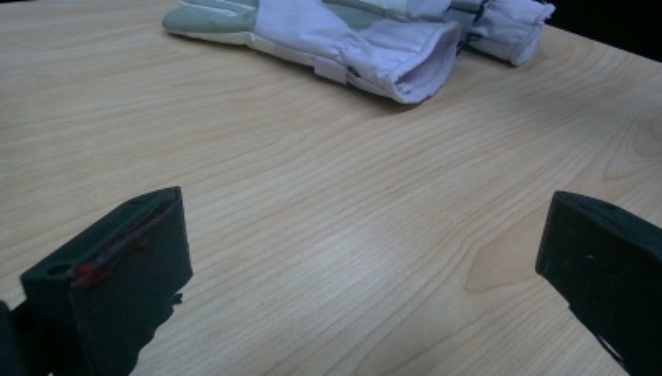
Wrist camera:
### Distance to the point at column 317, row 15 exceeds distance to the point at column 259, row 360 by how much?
14.7 cm

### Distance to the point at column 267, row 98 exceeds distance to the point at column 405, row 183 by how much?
5.8 cm

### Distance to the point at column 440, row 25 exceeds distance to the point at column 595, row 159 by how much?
6.3 cm

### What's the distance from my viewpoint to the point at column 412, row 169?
20.1 cm

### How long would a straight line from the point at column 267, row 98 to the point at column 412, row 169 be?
11.4 cm

